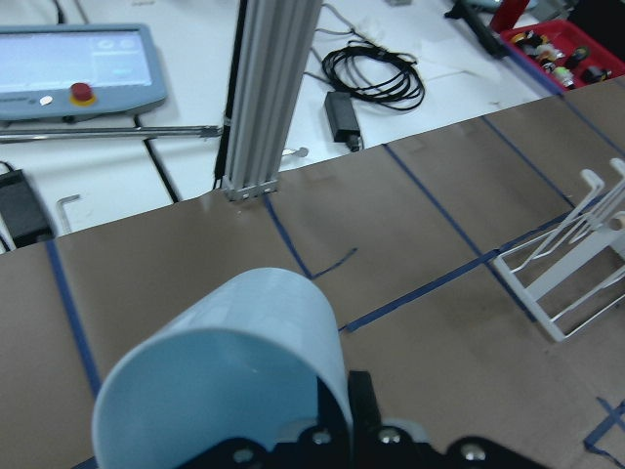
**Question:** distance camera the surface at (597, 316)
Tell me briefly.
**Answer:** Roughly 61.7cm from the viewpoint.

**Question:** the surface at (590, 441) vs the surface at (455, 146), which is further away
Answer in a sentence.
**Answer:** It would be the surface at (455, 146).

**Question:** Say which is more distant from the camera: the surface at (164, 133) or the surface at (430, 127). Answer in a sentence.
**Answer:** The surface at (430, 127) sits farther back.

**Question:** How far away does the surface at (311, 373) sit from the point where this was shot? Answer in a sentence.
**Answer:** The camera is 20.0cm from the surface at (311, 373).

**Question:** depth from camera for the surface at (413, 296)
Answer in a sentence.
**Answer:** I'd estimate 56.8cm.

